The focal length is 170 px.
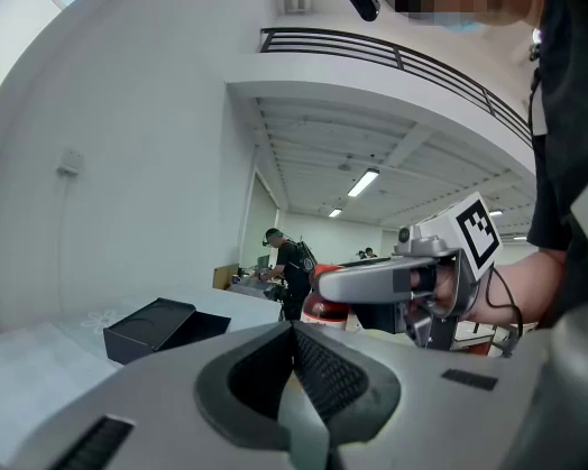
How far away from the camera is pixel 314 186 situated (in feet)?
13.487

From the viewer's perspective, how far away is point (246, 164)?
7.087ft

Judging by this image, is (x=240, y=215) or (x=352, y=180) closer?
(x=240, y=215)

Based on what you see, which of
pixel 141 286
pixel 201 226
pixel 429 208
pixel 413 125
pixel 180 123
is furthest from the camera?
pixel 429 208

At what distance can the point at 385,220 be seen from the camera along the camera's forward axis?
15.350 feet

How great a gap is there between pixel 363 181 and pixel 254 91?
217.3 cm

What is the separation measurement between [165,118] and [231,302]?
1115 mm

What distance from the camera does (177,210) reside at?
1.016m

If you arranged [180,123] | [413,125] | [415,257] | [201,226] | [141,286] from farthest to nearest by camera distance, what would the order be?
[413,125] > [201,226] > [180,123] > [141,286] > [415,257]

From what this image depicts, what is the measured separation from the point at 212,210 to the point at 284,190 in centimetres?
317.5

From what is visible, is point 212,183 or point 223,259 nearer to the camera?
point 212,183

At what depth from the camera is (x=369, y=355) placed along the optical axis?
5.9cm

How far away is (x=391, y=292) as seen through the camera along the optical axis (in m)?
0.132

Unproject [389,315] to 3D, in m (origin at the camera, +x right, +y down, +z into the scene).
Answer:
(0.130, 0.107, 0.198)

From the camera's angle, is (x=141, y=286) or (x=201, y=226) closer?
(x=141, y=286)

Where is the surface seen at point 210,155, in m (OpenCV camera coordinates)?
(-0.713, -0.693, 1.294)

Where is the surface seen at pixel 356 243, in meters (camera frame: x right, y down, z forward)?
(1.794, 0.253, 4.732)

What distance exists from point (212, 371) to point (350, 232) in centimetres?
506.3

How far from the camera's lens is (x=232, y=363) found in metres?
0.052

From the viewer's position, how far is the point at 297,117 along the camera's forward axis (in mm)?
1990

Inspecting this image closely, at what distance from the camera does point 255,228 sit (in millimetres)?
3533

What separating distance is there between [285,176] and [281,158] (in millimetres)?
729

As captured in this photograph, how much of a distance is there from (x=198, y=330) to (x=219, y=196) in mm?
1406
